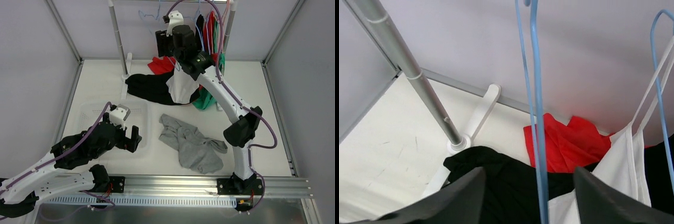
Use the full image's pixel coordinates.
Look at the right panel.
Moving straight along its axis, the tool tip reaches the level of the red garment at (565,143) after 26 centimetres.
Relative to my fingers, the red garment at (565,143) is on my right.
